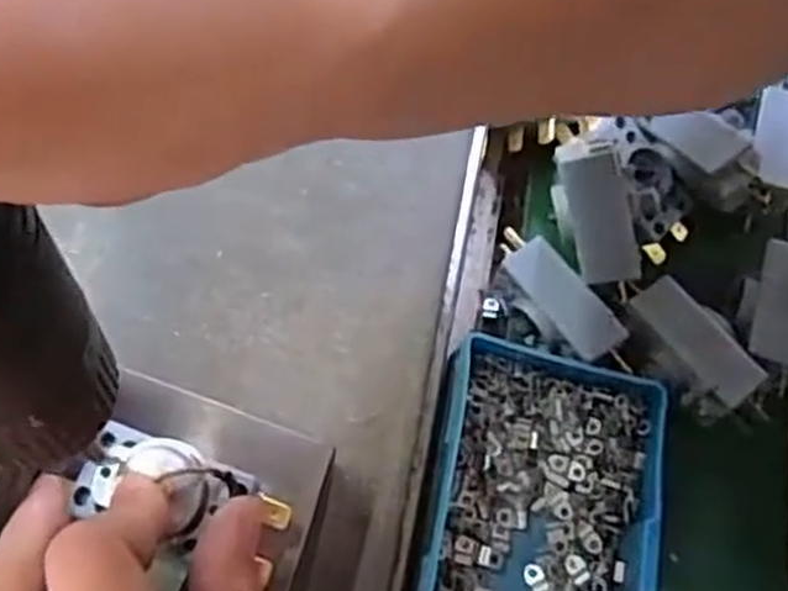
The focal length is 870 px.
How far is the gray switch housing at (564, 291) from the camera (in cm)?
31.6
